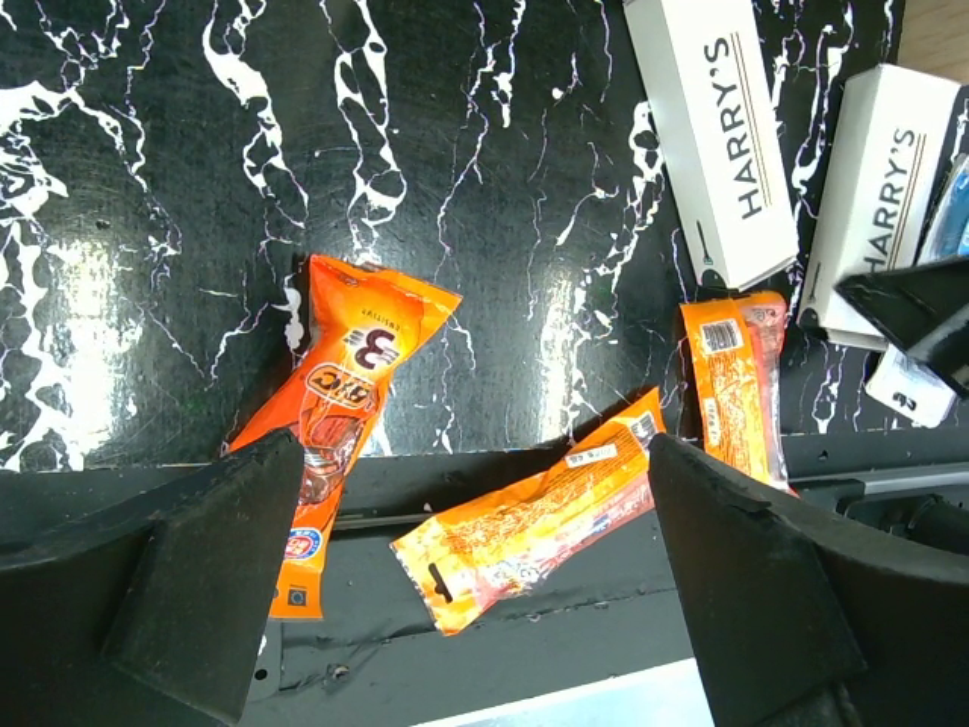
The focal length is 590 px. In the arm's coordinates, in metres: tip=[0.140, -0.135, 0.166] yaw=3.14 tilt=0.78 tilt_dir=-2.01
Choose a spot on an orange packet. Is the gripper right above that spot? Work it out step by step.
Orange packet: pixel (374, 314)
Spot straight below the gripper: (374, 366)
Offset right in the image ≈ 0.002 m
Offset up in the image ≈ 0.023 m
Image right, in the arm's axes = (cos(yaw), sin(yaw)) = (cos(3.14), sin(3.14)) = (-1.000, 0.002)
Image up, in the arm's axes = (-sin(yaw), cos(yaw)) = (-0.002, -1.000)
Move = offset right · image right + offset up · image up = 0.002 · (-1.000, 0.002) + 0.023 · (-0.002, -1.000) = (-0.002, -0.023) m
Goal = tip + move = (0.140, -0.135) + (-0.002, -0.023) = (0.138, -0.158) m
Length of the move = √((-0.002)² + (-0.023)²) = 0.023 m
Lined up (within 0.02 m)? 0.023 ≥ 0.02, so no
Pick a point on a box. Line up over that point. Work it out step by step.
Box: pixel (698, 46)
Spot straight below the gripper: (374, 366)
Offset right in the image ≈ 0.172 m
Offset up in the image ≈ 0.157 m
Image right, in the arm's axes = (cos(yaw), sin(yaw)) = (cos(3.14), sin(3.14)) = (-1.000, 0.002)
Image up, in the arm's axes = (-sin(yaw), cos(yaw)) = (-0.002, -1.000)
Move = offset right · image right + offset up · image up = 0.172 · (-1.000, 0.002) + 0.157 · (-0.002, -1.000) = (-0.172, -0.157) m
Goal = tip + move = (0.140, -0.135) + (-0.172, -0.157) = (-0.032, -0.292) m
Length of the move = √((-0.172)² + (-0.157)²) = 0.233 m
Lined up before the move (within 0.02 m)? 0.233 ≥ 0.02, so no
